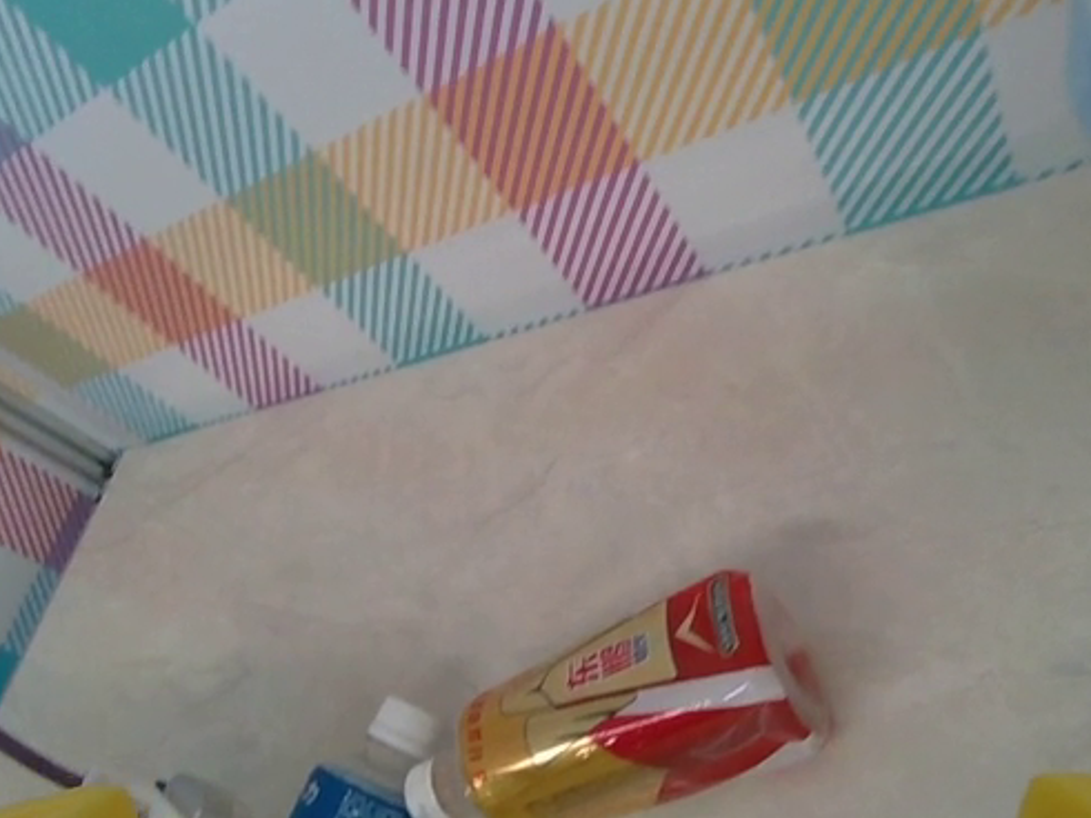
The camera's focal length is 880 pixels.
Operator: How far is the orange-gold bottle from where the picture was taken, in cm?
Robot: 31
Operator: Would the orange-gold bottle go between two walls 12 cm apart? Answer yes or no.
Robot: yes
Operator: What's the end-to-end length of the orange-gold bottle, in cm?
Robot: 18
